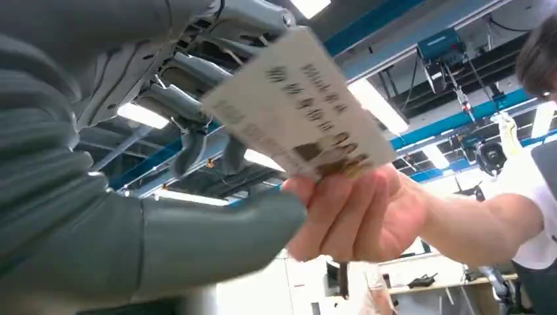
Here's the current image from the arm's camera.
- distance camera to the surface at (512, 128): 1.6 m
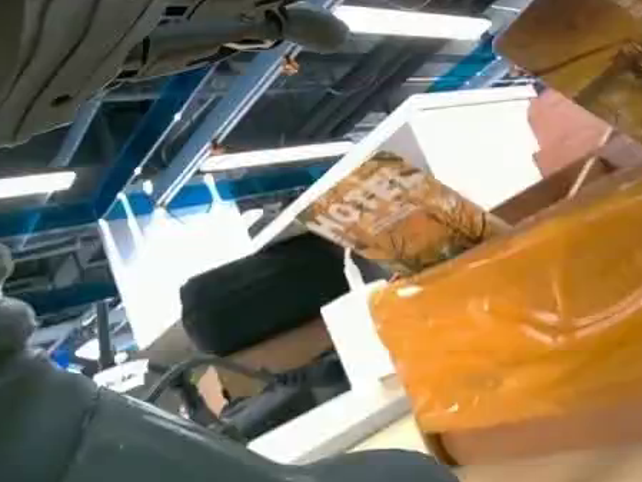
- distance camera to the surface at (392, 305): 0.2 m
